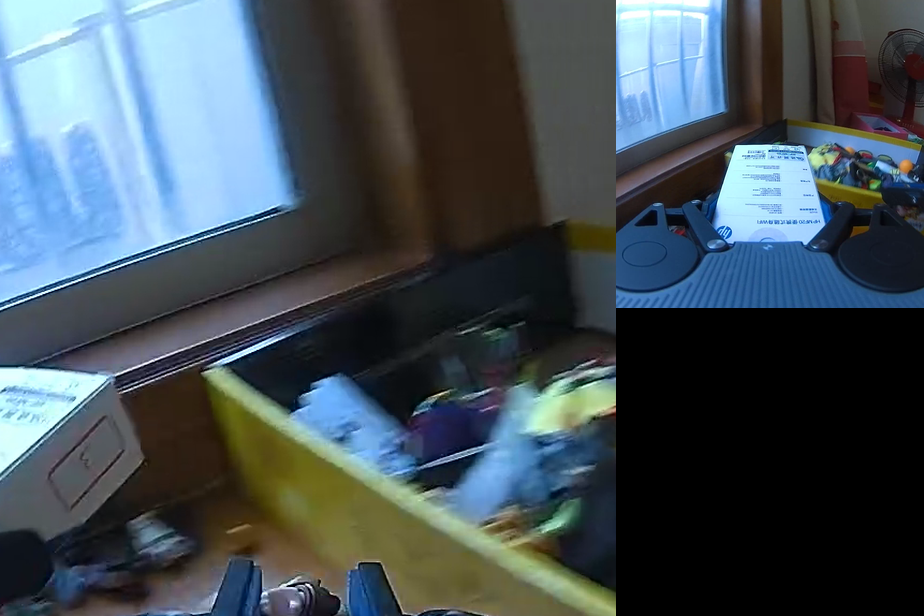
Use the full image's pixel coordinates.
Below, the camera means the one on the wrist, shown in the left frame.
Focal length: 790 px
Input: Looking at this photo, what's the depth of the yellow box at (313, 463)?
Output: About 0.371 m
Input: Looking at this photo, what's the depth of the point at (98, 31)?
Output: About 0.567 m
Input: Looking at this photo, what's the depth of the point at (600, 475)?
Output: About 0.297 m
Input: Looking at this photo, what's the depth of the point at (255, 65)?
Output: About 0.610 m
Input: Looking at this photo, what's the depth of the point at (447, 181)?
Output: About 0.572 m
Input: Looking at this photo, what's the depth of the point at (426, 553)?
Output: About 0.304 m
